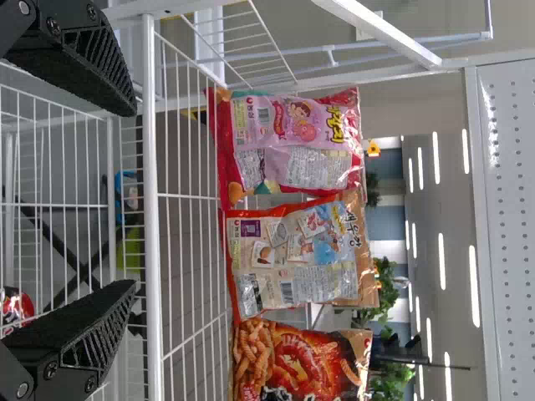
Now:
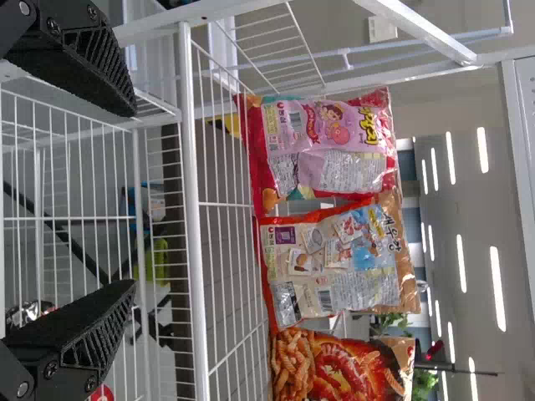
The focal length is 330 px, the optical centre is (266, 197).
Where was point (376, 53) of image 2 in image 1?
[361, 52]
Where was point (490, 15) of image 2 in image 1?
[473, 19]
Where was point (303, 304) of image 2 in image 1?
[265, 296]
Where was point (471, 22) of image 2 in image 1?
[455, 25]
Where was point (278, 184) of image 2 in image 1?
[244, 178]
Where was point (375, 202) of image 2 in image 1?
[339, 199]
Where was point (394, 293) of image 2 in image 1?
[353, 287]
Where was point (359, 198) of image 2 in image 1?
[323, 194]
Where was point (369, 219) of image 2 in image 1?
[332, 215]
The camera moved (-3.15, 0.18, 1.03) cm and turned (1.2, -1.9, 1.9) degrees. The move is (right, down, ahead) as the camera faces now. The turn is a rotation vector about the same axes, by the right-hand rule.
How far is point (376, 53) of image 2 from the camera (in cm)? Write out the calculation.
Same point in image 1: (361, 52)
Lens distortion: small
Without the rotation = (361, 52) rotated by (-1.2, 1.9, -1.9) degrees = (367, 56)
Shift in x = 367 - 376 = -9 px, too small to triangulate
Depth ~ 142.8 cm
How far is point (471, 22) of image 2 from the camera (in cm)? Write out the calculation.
Same point in image 1: (455, 25)
Lens distortion: small
Without the rotation = (455, 25) rotated by (-1.2, 1.9, -1.9) degrees = (462, 24)
Shift in x = 462 - 471 = -9 px, too small to triangulate
Depth ~ 132.7 cm
